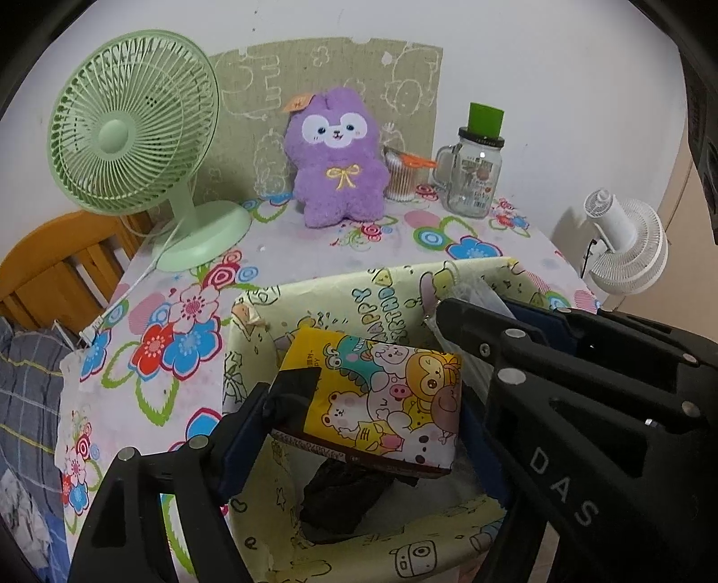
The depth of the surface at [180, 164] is 0.211 metres.
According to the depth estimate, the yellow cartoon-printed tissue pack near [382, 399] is 0.096 metres from the camera.
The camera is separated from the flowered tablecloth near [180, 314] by 0.266 metres.
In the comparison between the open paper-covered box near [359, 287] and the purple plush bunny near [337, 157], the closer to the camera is the open paper-covered box.
